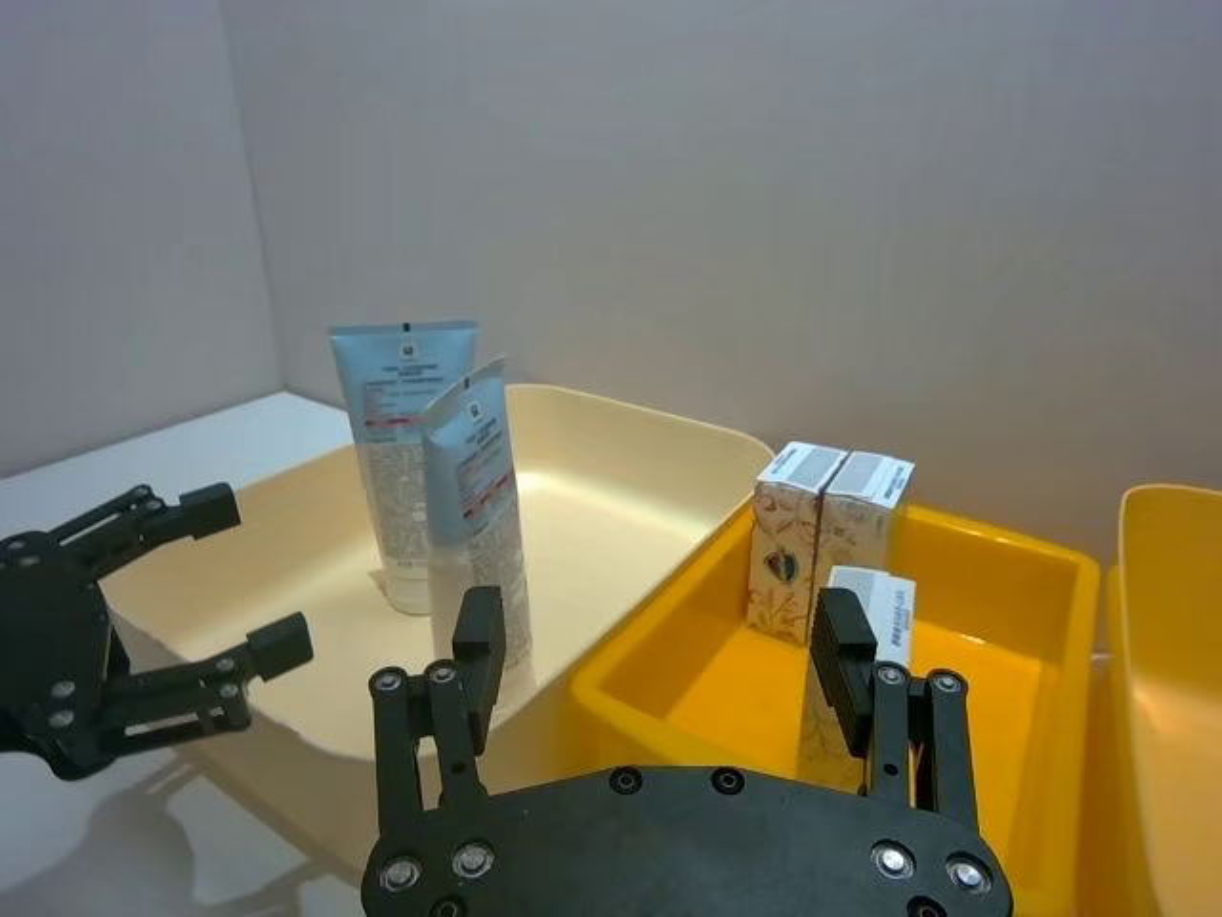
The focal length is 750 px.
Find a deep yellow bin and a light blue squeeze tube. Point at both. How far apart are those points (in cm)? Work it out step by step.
Deep yellow bin: at (684, 688), depth ~ 39.0 cm
Light blue squeeze tube: at (396, 367), depth ~ 40.5 cm
Offset in the image plane ~ 22.8 cm
Depth offset = 40.5 - 39.0 = 1.5 cm
Distance = sqrt(offset in the image plane**2 + depth offset**2) = sqrt(22.8**2 + 1.5**2) = 22.8 cm
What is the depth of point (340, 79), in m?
0.62
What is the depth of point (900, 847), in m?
0.11
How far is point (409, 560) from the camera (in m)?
0.44
